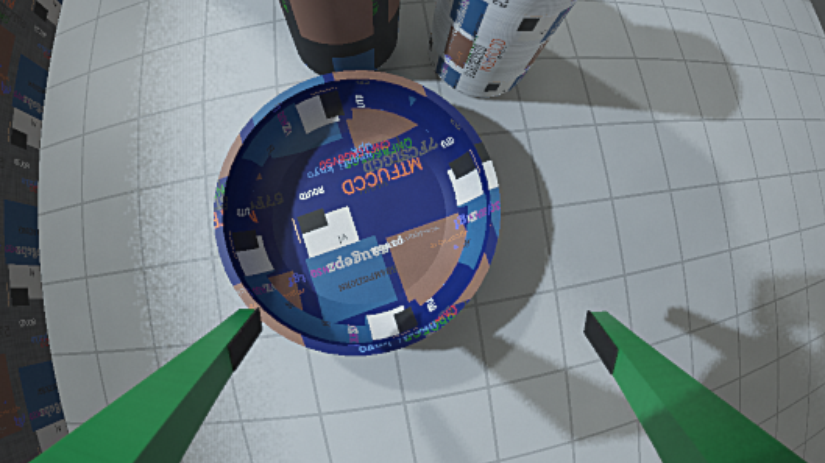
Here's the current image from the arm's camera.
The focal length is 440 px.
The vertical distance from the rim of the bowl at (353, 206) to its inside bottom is 1.1 in.
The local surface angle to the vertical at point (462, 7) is 0 degrees.
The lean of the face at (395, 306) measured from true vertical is 50 degrees.
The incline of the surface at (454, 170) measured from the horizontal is 49 degrees.
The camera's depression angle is 83 degrees.
